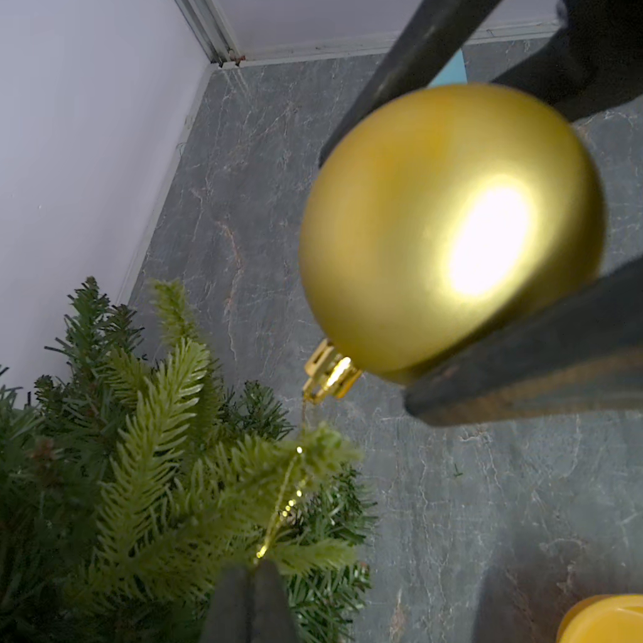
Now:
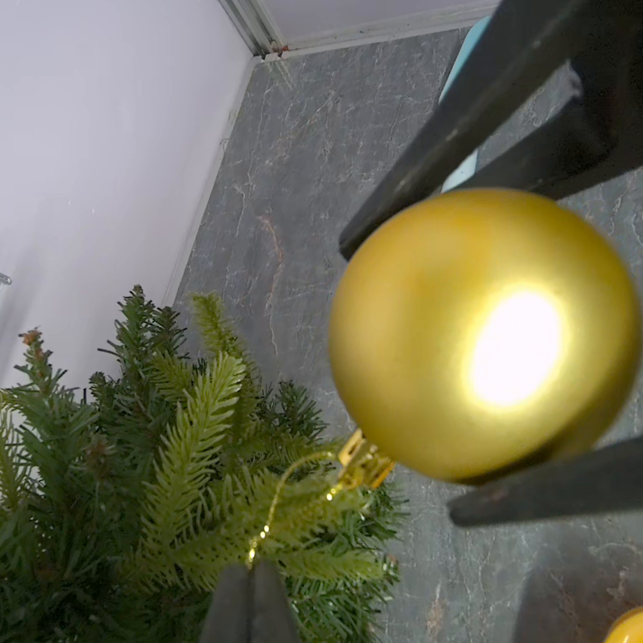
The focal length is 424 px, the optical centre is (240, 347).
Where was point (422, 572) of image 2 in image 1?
[384, 578]
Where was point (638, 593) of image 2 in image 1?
[584, 585]
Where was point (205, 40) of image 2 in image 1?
[162, 42]
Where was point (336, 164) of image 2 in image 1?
[294, 172]
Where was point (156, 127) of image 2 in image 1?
[110, 125]
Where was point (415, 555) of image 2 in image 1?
[377, 561]
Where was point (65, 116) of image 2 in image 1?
[11, 104]
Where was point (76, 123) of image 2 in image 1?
[24, 113]
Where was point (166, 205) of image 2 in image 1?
[120, 206]
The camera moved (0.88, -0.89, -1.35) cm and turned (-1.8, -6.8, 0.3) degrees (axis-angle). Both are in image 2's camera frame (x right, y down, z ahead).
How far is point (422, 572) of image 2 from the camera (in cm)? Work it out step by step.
In image 1: (384, 578)
Lens distortion: small, but non-square pixels can throw off triangulation
Estimated depth ≈ 36.1 cm
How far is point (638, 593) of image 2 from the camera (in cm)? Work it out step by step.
In image 1: (584, 585)
Lens distortion: small, but non-square pixels can throw off triangulation
Estimated depth ≈ 28.9 cm
